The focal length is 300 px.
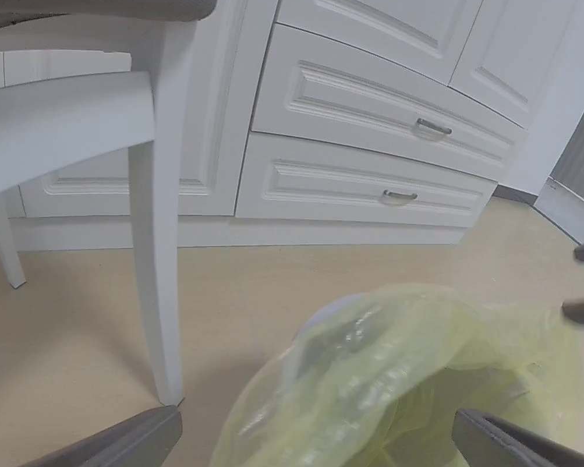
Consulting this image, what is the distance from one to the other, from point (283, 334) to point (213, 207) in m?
0.279

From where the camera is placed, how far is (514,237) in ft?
4.134

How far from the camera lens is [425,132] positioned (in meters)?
0.633

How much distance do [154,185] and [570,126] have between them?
263.6cm

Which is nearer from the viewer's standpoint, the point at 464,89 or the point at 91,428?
the point at 91,428

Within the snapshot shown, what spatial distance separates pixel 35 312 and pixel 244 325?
1.178 feet

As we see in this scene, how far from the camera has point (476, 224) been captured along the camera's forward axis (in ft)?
3.980

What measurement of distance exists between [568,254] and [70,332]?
2.198 metres

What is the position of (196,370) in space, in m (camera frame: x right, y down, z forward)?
(-0.143, 0.197, 0.407)

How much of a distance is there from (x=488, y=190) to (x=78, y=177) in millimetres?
1050

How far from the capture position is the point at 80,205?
0.487 metres

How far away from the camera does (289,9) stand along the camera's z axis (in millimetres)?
418

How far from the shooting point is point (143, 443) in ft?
0.215

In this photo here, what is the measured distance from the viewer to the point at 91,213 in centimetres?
50.4

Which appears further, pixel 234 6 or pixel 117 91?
pixel 234 6

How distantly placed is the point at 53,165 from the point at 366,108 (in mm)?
553

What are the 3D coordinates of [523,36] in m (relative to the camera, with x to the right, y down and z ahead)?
(0.550, -0.499, 0.546)

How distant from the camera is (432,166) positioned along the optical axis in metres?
0.706

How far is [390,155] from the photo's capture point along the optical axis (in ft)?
2.123

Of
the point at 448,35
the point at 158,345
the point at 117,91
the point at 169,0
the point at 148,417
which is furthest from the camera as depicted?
the point at 448,35

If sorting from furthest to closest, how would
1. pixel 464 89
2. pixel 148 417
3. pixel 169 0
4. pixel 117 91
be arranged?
pixel 464 89 → pixel 117 91 → pixel 169 0 → pixel 148 417

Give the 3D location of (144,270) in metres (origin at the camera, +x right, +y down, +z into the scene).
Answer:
(-0.115, 0.027, 0.222)

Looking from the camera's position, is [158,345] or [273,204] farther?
[273,204]
